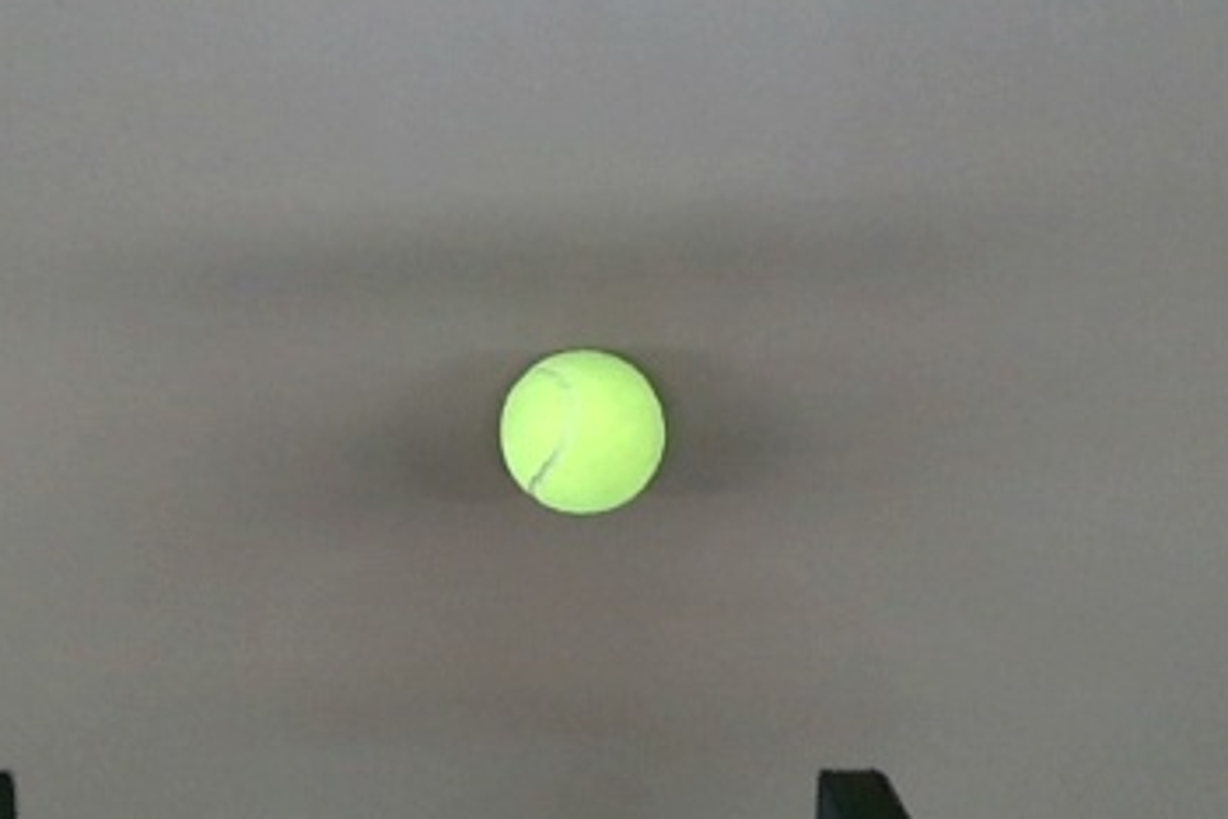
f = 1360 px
Does the width of the tennis ball located at [586, 435] exceed 10 centimetres?
A) No B) Yes
A)
Find the depth of the tennis ball located at [586, 435].
A) 50.9 centimetres B) 35.0 centimetres
A)
